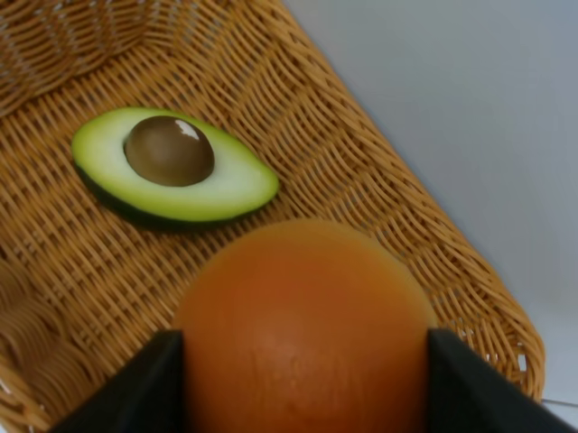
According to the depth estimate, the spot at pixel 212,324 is 10.5 cm from the camera.
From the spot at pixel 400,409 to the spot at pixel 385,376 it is 0.7 cm.
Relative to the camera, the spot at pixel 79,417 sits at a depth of 8.0 cm.
